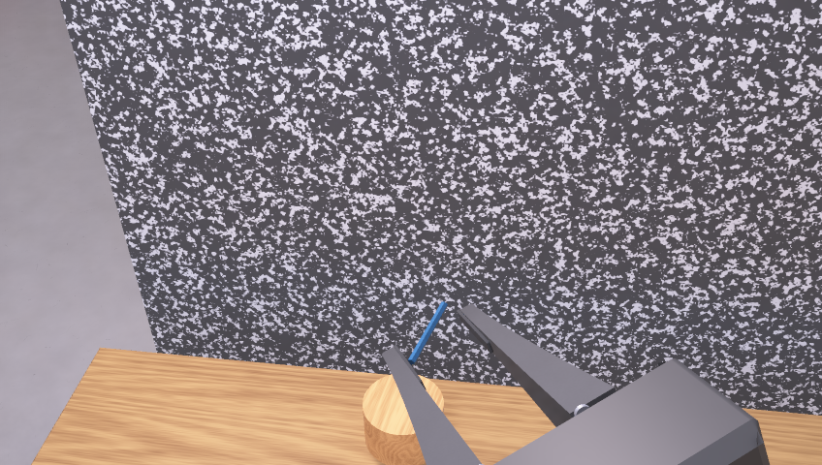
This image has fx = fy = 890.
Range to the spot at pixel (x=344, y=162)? roughly 67.5 centimetres
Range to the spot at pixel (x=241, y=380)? roughly 67.0 centimetres
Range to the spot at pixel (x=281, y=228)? roughly 72.4 centimetres
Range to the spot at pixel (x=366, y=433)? roughly 60.6 centimetres
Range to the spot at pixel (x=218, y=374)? roughly 67.5 centimetres
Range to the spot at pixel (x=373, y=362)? roughly 80.6 centimetres
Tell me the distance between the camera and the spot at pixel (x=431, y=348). roughly 78.4 centimetres
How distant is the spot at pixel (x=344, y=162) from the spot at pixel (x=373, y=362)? roughly 21.6 centimetres
